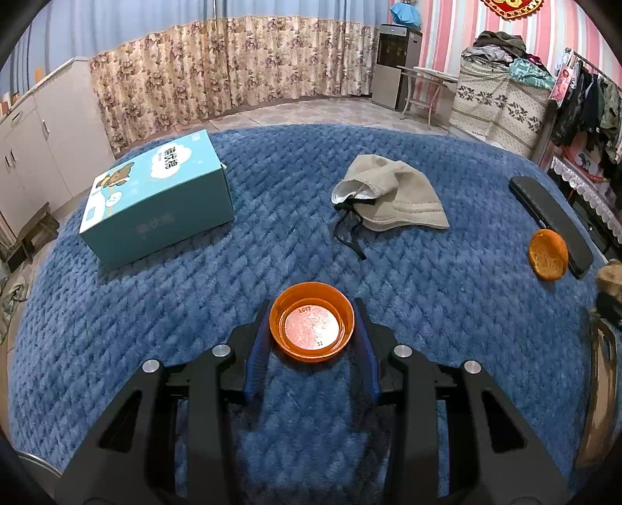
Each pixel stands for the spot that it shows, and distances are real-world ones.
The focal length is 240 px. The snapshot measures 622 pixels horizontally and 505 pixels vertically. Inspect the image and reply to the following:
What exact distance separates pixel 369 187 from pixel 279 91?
241.3 cm

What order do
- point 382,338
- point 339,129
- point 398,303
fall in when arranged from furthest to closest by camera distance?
1. point 339,129
2. point 398,303
3. point 382,338

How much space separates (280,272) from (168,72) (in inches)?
83.72

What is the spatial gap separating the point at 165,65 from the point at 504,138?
2716 mm

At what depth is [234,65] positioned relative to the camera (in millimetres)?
1574

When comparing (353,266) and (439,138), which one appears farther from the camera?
(439,138)

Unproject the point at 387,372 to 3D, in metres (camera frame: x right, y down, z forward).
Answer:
(0.025, 0.041, 0.069)

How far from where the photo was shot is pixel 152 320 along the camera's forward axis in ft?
0.364

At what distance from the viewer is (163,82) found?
1316 millimetres

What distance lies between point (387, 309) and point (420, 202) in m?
0.092

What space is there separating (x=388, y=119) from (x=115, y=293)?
7.717ft

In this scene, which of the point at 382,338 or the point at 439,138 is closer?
the point at 382,338

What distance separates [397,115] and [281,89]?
1190mm

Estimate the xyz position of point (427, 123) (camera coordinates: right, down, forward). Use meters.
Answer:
(1.170, -1.244, 1.972)

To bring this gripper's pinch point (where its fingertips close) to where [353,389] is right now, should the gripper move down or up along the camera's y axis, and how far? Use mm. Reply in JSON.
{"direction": "down", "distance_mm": 32}

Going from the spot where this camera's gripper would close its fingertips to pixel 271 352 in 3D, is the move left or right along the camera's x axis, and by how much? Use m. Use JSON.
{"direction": "left", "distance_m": 0.019}

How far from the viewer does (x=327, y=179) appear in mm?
195

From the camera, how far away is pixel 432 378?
6.0cm

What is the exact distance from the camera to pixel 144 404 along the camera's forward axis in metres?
0.045

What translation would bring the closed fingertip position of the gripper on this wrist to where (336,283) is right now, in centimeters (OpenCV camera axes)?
(1.5, -1.4, 0.4)

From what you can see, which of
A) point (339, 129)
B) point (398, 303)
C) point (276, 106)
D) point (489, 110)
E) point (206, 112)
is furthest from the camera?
point (276, 106)

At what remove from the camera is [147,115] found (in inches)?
56.10

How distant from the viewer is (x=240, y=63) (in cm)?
159.6

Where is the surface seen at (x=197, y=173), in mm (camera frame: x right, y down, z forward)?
(-68, -44, 127)

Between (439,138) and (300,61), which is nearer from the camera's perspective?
(439,138)

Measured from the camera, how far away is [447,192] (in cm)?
19.6

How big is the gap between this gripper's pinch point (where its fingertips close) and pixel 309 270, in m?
0.023
